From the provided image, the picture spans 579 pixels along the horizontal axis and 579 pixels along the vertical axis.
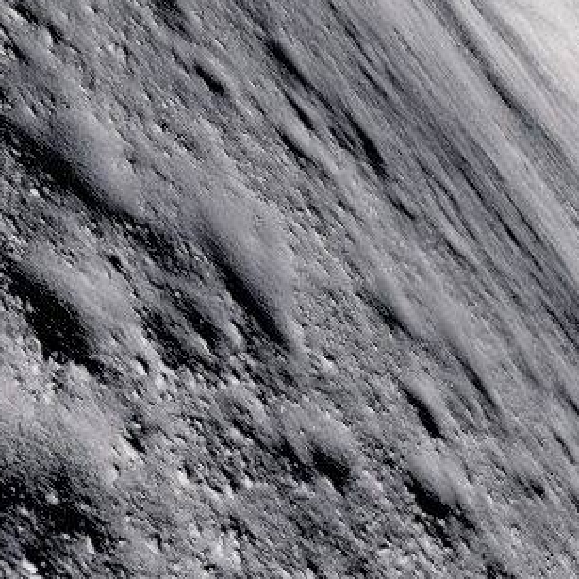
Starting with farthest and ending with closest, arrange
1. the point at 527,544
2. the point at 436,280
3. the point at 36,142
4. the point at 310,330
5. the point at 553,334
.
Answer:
the point at 553,334
the point at 436,280
the point at 527,544
the point at 310,330
the point at 36,142

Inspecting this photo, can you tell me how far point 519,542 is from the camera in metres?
6.22

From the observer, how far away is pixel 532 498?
7.15 m

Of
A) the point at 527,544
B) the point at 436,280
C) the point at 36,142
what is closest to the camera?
the point at 36,142

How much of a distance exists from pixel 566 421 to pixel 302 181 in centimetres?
601

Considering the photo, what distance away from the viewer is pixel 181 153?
5.09 m

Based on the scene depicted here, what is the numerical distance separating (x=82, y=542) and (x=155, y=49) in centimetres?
475

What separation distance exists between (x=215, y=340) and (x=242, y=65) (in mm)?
4471

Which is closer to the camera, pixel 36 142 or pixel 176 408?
pixel 176 408

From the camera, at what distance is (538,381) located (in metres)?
10.0

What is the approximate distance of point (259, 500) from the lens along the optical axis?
3.51 metres

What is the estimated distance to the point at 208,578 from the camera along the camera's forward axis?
2.88m

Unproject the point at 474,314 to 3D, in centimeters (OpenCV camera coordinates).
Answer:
(252, 41, 931)

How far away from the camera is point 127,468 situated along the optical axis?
9.27ft

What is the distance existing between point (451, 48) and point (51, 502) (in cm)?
2797

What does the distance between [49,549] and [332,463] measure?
2469mm

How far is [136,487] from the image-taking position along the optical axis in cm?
281

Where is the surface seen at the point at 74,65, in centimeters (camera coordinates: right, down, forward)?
(-162, -167, 448)

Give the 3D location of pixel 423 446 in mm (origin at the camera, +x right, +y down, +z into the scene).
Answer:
(1162, 1440, 5691)

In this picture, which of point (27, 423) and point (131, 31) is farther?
point (131, 31)

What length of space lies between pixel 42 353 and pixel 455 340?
6.15 metres

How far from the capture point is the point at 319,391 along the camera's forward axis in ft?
15.6
